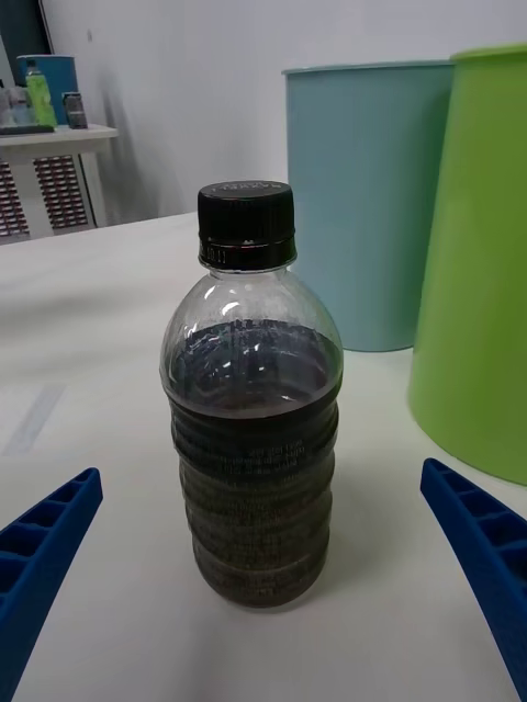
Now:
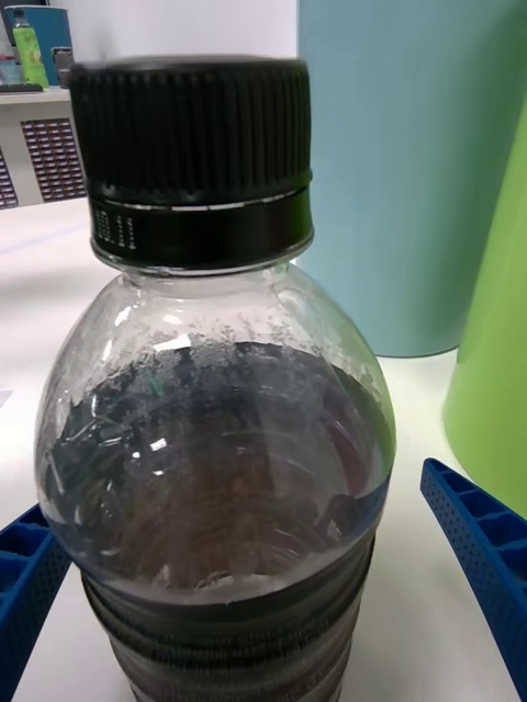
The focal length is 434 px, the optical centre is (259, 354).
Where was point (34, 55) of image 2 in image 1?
[45, 99]
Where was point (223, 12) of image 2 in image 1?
[220, 66]
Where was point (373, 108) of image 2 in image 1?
[344, 166]
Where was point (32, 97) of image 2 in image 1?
[44, 137]
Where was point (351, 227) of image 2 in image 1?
[331, 252]
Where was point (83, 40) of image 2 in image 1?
[87, 82]
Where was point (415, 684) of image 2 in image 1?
[376, 557]
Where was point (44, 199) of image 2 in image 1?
[52, 228]
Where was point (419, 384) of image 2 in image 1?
[389, 373]
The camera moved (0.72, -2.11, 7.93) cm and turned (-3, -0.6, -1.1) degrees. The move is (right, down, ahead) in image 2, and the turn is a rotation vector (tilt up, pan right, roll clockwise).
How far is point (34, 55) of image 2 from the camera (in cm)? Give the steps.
Match in image 1: (45, 99)
Lens distortion: too large to triangulate
Depth ~ 138.2 cm
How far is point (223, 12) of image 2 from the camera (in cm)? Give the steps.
Match in image 1: (220, 66)
Lens distortion: too large to triangulate
Depth ~ 80.0 cm
